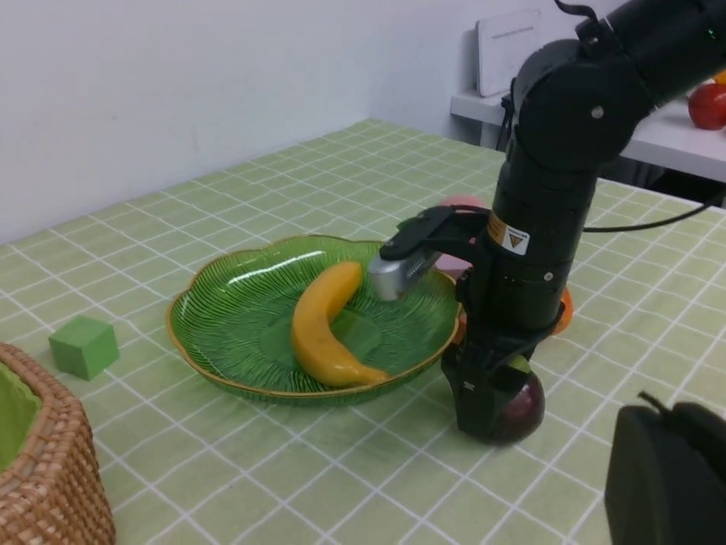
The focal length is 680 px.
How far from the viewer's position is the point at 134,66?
32.04 inches

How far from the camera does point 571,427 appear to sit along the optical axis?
0.53 m

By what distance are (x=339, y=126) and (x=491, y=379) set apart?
74.9 cm

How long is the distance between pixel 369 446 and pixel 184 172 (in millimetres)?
546

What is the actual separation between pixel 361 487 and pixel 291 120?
26.54 inches

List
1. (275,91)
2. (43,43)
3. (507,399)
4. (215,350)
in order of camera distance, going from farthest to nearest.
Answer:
(275,91), (43,43), (215,350), (507,399)

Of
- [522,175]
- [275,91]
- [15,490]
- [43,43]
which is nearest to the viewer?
[15,490]

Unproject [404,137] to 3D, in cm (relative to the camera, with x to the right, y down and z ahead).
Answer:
(6.9, -22.5, 113.8)

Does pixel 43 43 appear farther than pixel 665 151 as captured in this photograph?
No

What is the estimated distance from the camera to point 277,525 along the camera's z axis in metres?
0.44

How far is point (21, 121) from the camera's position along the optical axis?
0.75m

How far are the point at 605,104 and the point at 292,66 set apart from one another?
71.5cm

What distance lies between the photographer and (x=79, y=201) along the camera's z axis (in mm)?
828

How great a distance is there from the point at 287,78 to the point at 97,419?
607 mm

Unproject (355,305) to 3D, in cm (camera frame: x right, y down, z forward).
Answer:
(-0.8, 3.1, 65.2)

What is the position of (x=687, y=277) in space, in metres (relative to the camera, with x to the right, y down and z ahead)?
(0.354, 0.005, 0.734)

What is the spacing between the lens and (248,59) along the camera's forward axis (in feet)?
3.03

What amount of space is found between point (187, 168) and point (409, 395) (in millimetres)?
515

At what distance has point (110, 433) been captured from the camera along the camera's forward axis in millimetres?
515

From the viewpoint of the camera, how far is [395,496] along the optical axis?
0.46 metres

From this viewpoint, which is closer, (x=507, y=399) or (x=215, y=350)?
(x=507, y=399)

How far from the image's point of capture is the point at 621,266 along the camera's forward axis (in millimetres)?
750

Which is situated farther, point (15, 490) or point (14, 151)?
point (14, 151)
